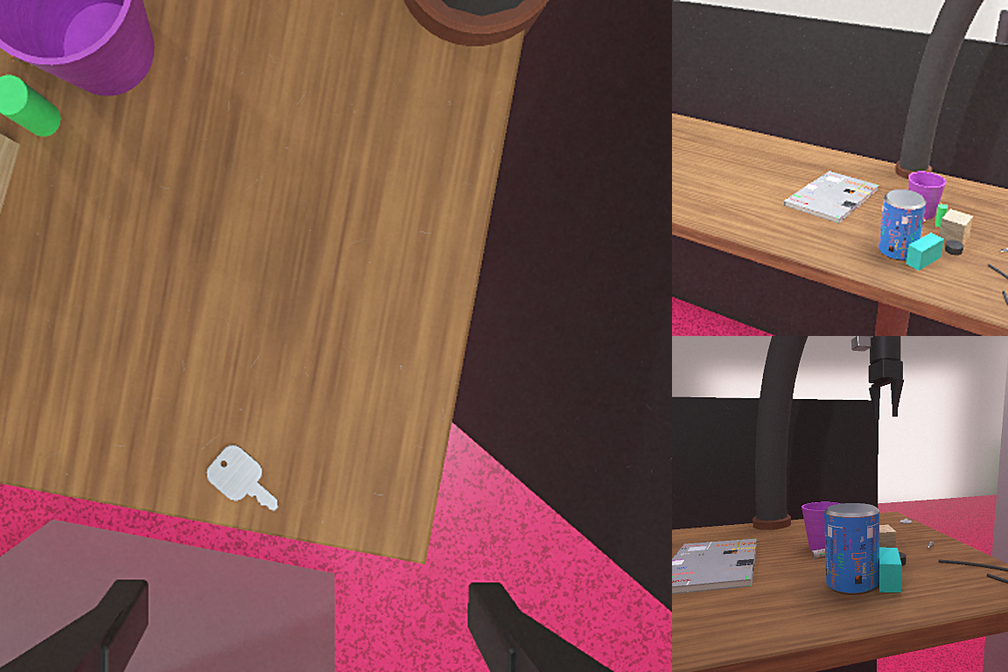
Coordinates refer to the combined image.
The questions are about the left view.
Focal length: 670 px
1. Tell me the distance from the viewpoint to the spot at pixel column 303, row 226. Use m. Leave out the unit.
0.389
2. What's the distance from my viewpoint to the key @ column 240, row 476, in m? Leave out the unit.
0.390
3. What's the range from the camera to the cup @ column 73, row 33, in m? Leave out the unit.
0.382
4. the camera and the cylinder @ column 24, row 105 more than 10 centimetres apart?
Yes.
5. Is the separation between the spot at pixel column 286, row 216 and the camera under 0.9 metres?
Yes.
